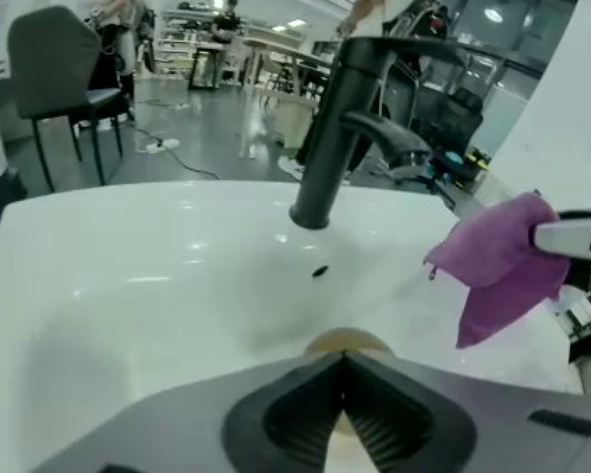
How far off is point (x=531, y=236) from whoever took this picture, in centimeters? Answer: Roughly 11.0 cm
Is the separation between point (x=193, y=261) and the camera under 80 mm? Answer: No
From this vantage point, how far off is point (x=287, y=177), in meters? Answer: Roughly 1.302 m
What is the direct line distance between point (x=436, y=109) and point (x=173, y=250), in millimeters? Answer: Roughly 2299 mm
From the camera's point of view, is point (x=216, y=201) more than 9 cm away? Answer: Yes
